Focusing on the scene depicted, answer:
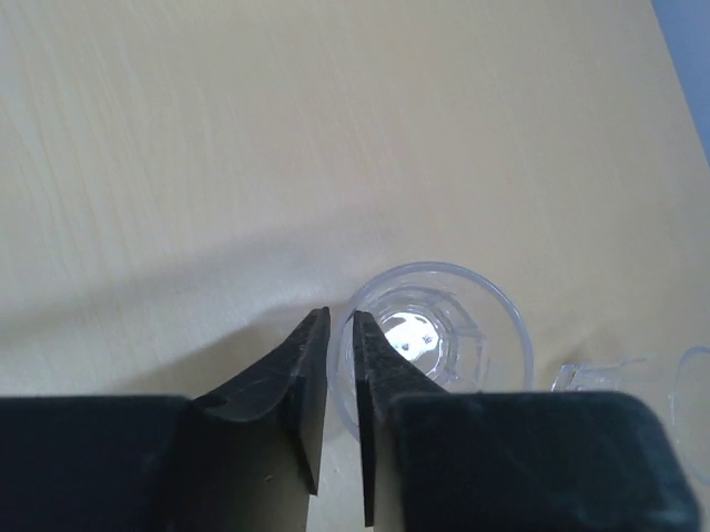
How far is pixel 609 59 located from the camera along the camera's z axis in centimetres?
33.0

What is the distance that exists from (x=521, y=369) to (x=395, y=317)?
8.4 cm

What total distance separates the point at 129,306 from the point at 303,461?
0.10m

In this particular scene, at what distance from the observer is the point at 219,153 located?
17.8 centimetres

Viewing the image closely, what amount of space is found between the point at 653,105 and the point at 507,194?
0.669ft

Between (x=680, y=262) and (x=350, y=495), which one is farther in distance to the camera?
(x=680, y=262)

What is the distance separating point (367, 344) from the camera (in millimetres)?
108

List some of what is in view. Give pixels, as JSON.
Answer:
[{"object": "held glass", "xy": [435, 333]}]

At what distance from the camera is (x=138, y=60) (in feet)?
0.55

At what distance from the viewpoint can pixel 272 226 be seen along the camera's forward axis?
0.600 ft

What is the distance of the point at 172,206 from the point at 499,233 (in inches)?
6.69

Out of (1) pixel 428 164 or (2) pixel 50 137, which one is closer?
(2) pixel 50 137

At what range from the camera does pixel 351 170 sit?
0.20 meters

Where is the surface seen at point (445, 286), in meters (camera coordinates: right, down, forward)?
(0.043, 0.007, 0.214)

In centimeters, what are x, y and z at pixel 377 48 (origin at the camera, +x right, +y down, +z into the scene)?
(1.0, -11.7, 22.5)

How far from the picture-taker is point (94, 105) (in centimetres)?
15.9

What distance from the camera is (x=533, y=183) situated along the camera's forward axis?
265 mm

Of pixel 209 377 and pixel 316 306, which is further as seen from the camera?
pixel 316 306
